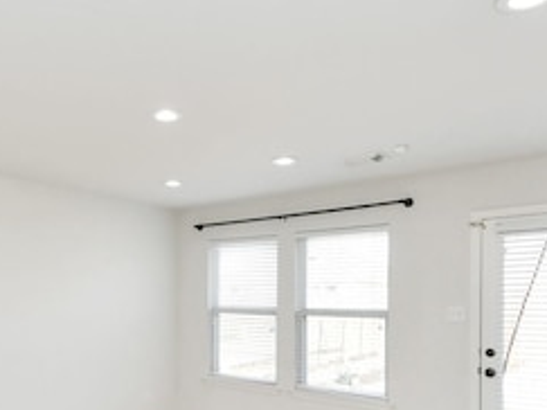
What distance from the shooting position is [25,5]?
1859mm

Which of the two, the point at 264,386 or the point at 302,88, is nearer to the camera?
the point at 302,88

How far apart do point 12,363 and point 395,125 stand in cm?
351

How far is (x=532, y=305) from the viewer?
3.95m

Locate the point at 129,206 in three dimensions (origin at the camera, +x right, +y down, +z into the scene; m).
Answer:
(-1.56, 0.05, 5.44)

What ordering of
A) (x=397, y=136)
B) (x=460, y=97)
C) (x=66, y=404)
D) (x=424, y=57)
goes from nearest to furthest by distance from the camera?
(x=424, y=57)
(x=460, y=97)
(x=397, y=136)
(x=66, y=404)

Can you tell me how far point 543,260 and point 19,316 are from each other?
4.12 meters

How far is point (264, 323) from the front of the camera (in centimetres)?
527

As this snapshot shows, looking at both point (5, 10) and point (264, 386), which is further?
point (264, 386)

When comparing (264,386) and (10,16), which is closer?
(10,16)

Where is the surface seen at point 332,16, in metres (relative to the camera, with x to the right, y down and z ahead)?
(0.18, -0.63, 2.07)

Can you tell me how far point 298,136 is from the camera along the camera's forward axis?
11.3 feet

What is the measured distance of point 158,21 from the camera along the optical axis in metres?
2.01

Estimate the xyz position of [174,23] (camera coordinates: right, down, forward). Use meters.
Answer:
(-0.39, -0.63, 2.03)

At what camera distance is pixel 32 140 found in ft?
10.9

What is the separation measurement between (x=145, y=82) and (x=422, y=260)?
279 cm

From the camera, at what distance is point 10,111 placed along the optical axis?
9.21 ft

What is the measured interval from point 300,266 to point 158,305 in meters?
1.70

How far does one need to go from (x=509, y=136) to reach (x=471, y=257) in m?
0.99

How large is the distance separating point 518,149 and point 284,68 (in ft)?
7.09

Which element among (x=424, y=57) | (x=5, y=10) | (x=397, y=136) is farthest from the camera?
(x=397, y=136)

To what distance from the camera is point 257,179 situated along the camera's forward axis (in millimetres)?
4558

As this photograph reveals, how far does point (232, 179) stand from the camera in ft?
14.8
